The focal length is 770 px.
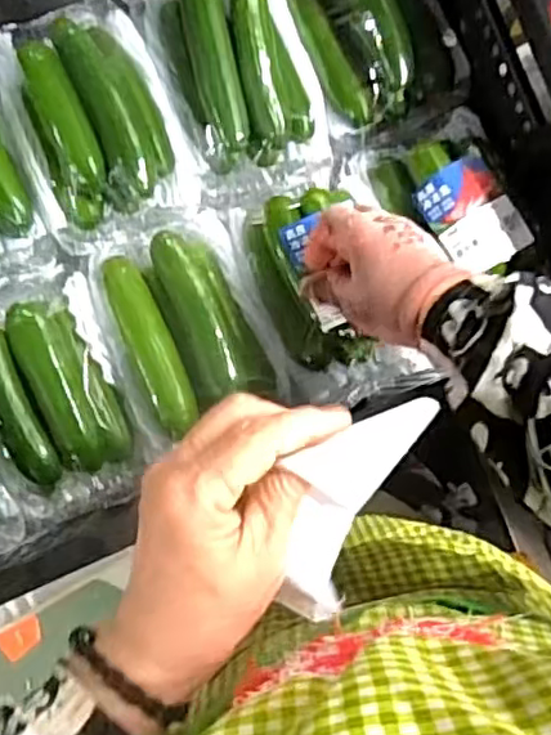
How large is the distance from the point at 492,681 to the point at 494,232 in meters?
0.382

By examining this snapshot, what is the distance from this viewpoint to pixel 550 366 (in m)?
0.391

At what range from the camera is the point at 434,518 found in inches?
49.42

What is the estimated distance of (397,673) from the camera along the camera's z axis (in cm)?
24.1

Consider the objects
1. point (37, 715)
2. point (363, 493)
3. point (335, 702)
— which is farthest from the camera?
point (363, 493)

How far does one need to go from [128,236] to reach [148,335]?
0.278ft

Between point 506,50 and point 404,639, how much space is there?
0.436 meters

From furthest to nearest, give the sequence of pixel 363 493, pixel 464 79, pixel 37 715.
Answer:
1. pixel 464 79
2. pixel 363 493
3. pixel 37 715

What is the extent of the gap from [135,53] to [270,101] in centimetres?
11.2

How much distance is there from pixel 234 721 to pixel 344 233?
0.317m

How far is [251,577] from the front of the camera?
0.321m

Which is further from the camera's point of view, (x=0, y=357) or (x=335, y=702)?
(x=0, y=357)

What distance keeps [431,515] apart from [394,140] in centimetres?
78.1

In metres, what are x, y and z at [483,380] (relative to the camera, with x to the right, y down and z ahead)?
(0.110, 0.007, 0.408)

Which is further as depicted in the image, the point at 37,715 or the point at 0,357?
the point at 0,357

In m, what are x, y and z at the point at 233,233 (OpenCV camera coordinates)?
(-0.032, -0.103, 0.594)

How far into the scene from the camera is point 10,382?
1.746ft

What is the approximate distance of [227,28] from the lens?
553 mm

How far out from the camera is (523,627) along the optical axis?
34.5cm

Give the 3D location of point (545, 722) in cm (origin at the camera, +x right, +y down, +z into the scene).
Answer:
(7.3, 9.7, 21.0)

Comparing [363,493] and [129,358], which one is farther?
[129,358]

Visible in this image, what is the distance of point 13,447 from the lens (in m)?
0.538

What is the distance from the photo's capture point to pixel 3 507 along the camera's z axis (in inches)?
21.91
